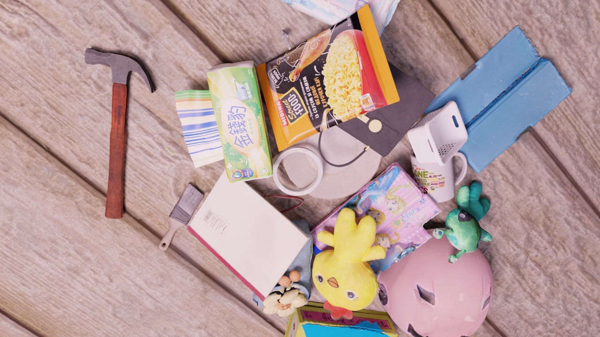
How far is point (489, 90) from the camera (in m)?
0.796
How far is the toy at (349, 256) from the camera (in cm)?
79.3
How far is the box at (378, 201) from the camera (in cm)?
82.2
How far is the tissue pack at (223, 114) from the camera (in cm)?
73.4
